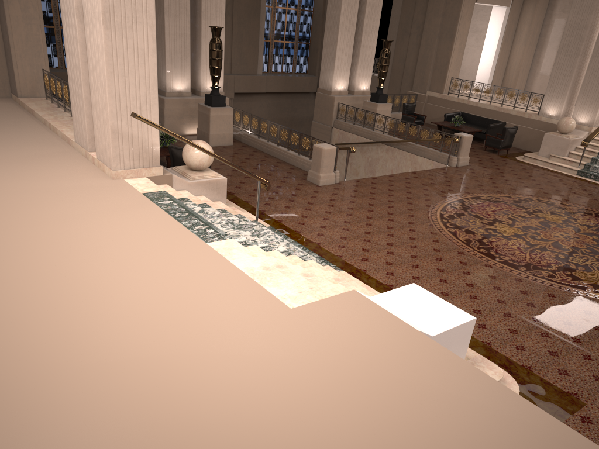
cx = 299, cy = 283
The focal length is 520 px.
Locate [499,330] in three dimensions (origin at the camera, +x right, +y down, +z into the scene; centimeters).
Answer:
(251, 59, 647)

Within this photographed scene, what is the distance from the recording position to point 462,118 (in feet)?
55.7

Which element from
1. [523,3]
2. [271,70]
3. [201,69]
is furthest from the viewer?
[271,70]

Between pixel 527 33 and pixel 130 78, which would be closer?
pixel 130 78

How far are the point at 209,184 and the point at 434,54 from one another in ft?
47.4

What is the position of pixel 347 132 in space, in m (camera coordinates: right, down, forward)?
(1.55, -4.91, 16.73)

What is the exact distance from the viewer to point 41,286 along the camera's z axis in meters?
4.49

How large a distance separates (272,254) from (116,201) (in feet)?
6.96

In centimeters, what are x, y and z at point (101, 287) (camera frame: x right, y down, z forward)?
(-175, 4, 457)

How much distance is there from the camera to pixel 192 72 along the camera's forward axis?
47.3ft

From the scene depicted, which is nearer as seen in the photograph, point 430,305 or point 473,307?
point 430,305

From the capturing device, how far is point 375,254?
8218 millimetres

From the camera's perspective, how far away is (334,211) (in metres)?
9.83

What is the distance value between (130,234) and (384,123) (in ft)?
38.3

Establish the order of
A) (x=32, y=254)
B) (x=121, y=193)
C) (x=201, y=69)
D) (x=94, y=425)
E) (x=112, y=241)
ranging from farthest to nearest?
1. (x=201, y=69)
2. (x=121, y=193)
3. (x=112, y=241)
4. (x=32, y=254)
5. (x=94, y=425)

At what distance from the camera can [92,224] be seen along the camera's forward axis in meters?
5.79

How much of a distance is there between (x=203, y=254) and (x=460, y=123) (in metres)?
14.0

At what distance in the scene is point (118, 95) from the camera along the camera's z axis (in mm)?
6798

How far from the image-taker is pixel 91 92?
23.6ft

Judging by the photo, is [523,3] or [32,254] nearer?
[32,254]

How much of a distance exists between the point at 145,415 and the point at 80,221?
3.36 metres

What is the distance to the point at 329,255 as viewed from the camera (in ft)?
26.2

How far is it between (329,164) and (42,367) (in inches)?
337
